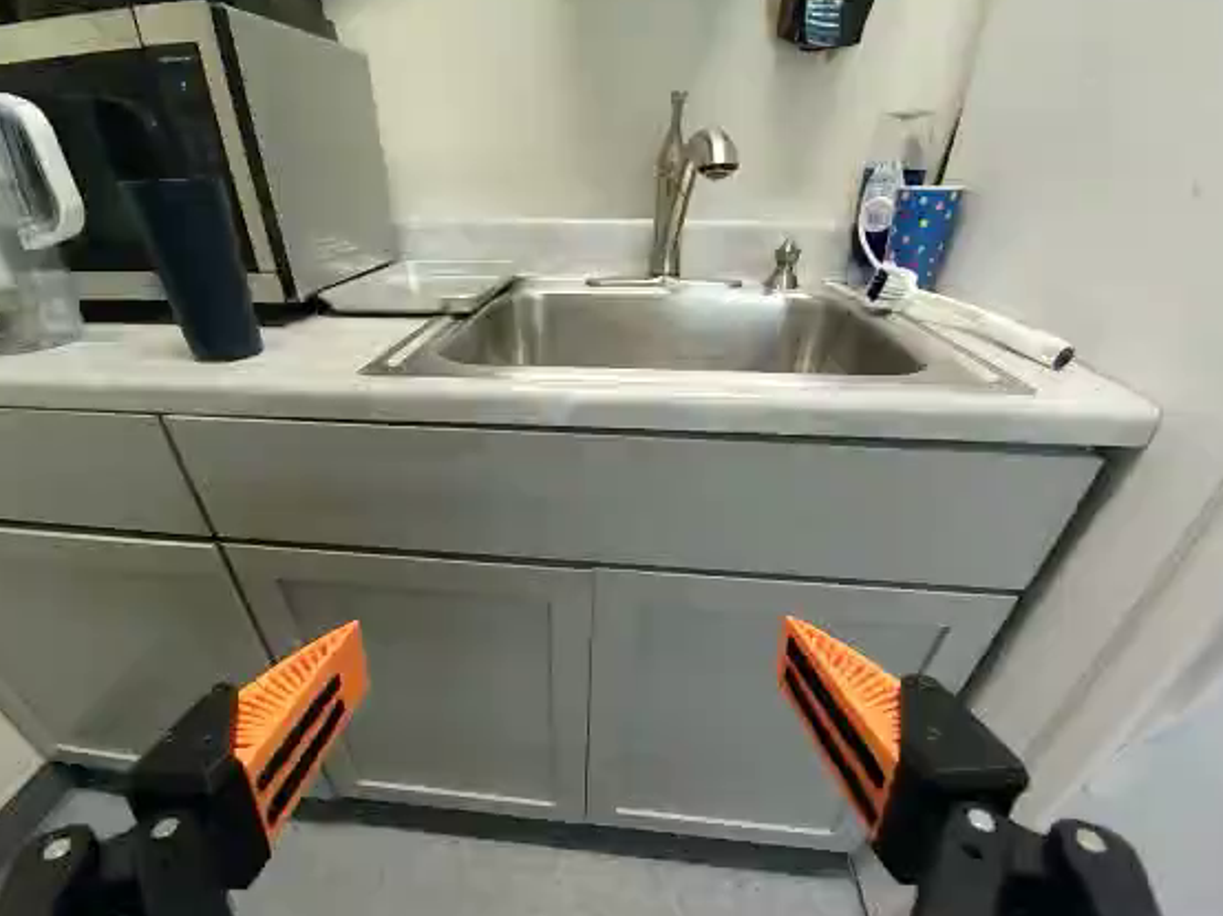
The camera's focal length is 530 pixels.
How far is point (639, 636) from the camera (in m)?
0.63
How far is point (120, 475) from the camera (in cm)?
58.5
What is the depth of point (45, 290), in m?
0.58
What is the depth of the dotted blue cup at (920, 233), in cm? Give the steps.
Actual size ≈ 7.7 cm
Edge pixels: (893, 228), (949, 239)
Apparent size = √((949 - 893)² + (239 - 228)²) = 57 px
Distance = focal length × actual size / apparent size = 530 × 7.7 / 57 = 71.6 cm
